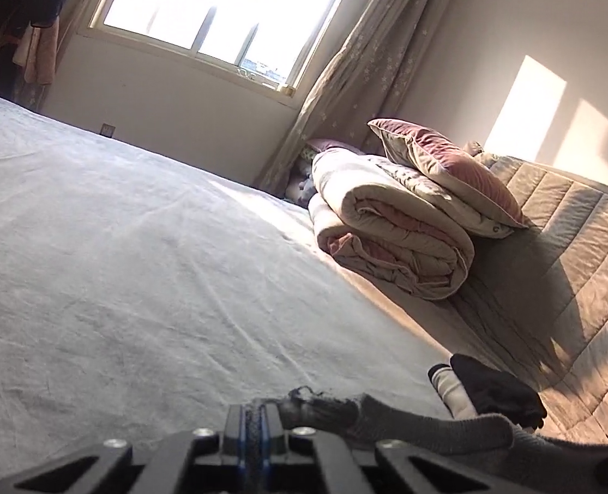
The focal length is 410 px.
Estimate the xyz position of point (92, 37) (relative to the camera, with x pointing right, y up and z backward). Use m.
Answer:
(-1.230, 1.373, -2.047)

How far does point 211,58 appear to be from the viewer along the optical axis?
239.3 centimetres

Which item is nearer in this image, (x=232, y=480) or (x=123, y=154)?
(x=232, y=480)

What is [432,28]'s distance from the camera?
8.012 ft

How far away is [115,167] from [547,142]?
5.199ft

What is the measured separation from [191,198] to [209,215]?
10.9 centimetres

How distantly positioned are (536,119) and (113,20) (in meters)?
2.460

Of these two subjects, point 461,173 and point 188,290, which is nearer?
point 188,290

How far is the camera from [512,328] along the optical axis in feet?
3.591

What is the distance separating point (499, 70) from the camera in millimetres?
1844

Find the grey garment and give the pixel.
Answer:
(419, 429)

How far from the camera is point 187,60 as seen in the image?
228.1 cm

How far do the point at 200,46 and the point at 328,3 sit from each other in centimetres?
93.0

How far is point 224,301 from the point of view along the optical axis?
0.614 metres

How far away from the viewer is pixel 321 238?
3.993ft

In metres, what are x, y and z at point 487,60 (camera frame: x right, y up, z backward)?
(1.042, 1.077, -1.955)

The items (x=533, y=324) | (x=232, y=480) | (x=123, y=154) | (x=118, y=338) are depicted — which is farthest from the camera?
(x=123, y=154)

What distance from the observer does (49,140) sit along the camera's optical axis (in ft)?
3.354
